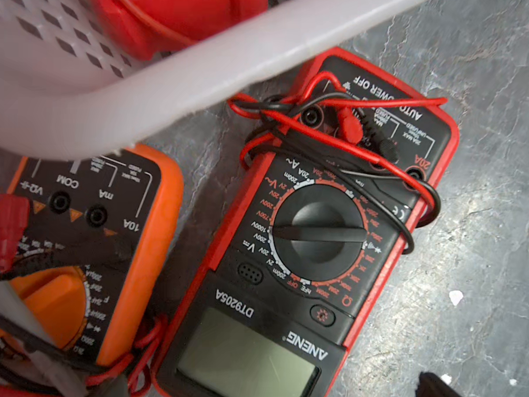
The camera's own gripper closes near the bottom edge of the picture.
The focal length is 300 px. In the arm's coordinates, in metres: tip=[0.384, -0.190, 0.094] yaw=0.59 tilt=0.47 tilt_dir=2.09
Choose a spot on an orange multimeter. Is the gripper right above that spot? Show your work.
Orange multimeter: at (124, 234)
Where the gripper would land: (266, 331)
Error right in the picture: about -0.065 m
Error up in the picture: about 0.046 m
Picture right, in the arm's axes = (cos(yaw), sin(yaw)) = (cos(0.59), sin(0.59)) = (0.831, 0.556)
Picture up, in the arm's axes = (-sin(yaw), cos(yaw)) = (-0.556, 0.831)
Move = error right * picture right + error up * picture up = -0.065 * (0.831, 0.556) + 0.046 * (-0.556, 0.831) = (-0.080, 0.002) m
New position = tip + move = (0.384, -0.190) + (-0.080, 0.002) = (0.304, -0.188) m
Distance to move = sqrt((-0.080)^2 + 0.002^2) = 0.080 m
Lined up (within 0.02 m)? 0.080 >= 0.02, so no
